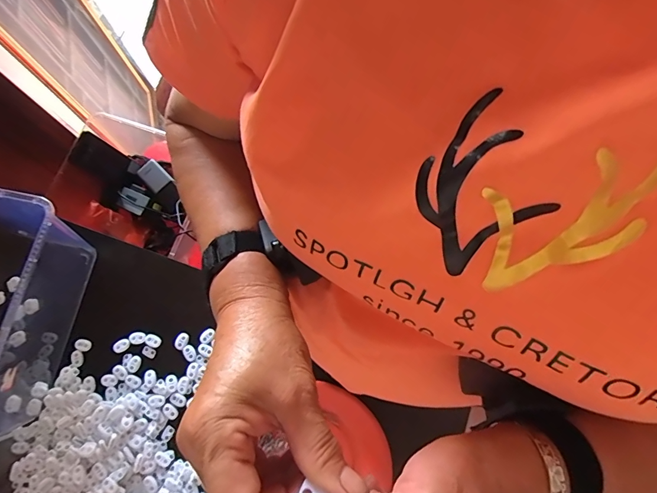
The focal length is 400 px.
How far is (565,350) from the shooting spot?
0.173 meters

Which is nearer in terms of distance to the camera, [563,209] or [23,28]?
[563,209]

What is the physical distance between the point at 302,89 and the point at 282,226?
0.232 feet

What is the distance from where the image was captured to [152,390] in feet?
1.756

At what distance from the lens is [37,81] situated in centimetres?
78.4

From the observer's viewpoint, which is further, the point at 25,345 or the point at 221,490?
the point at 25,345

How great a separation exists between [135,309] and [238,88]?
0.428 m

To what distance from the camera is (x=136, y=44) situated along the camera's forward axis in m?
1.567

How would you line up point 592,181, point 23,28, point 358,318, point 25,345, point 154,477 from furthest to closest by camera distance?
point 23,28
point 25,345
point 154,477
point 358,318
point 592,181

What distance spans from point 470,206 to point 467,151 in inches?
0.82

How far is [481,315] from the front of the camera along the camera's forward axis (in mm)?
183

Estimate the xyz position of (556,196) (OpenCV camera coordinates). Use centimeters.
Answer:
(8.1, -1.8, 14.9)

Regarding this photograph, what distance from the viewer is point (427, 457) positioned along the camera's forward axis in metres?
0.195

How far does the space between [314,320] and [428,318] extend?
0.125m

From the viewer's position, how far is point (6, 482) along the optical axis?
49.2 cm

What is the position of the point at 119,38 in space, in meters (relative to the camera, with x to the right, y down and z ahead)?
(-0.791, -0.783, 1.474)

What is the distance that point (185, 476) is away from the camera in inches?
20.06

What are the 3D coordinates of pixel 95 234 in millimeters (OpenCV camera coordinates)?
(-351, -17, 586)

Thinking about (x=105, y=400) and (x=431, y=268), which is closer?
(x=431, y=268)

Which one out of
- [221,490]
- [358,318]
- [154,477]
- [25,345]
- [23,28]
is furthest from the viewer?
[23,28]

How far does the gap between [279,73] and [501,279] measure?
126 mm

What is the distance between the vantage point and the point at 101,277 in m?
0.578

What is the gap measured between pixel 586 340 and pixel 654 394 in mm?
33
